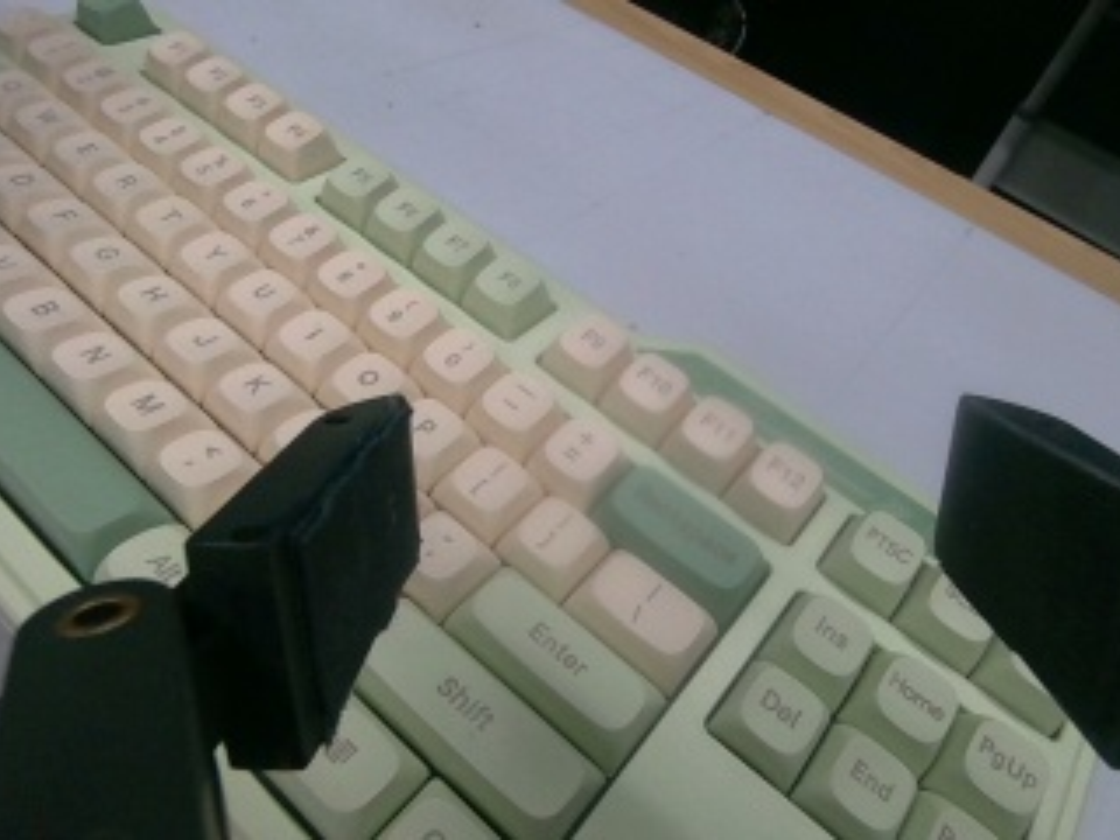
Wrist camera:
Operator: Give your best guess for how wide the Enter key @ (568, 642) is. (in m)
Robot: 0.016 metres.
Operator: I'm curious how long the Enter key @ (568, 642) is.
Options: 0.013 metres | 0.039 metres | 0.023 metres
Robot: 0.039 metres
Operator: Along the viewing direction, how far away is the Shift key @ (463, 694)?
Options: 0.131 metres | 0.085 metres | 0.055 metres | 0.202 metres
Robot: 0.131 metres
